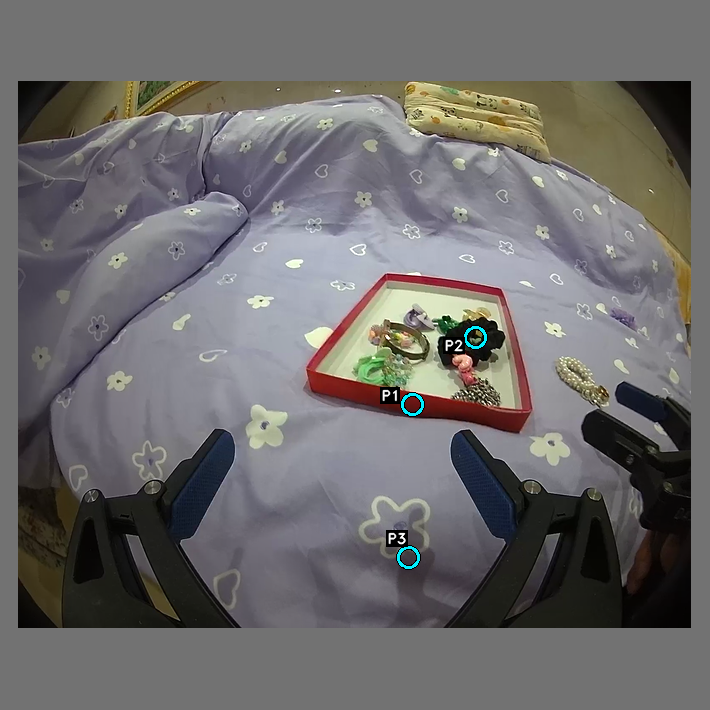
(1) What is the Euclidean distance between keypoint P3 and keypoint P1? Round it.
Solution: 13 cm
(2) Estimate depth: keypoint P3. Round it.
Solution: 12 cm
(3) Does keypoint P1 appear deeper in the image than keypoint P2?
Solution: no
